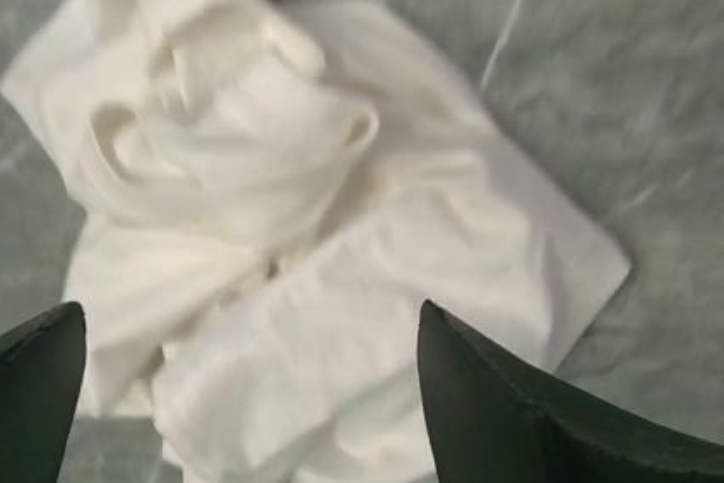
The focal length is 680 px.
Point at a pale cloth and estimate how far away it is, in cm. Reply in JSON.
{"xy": [290, 173], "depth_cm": 25.5}
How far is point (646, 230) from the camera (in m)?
0.29
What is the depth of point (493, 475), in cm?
9.7
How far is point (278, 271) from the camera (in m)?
0.29
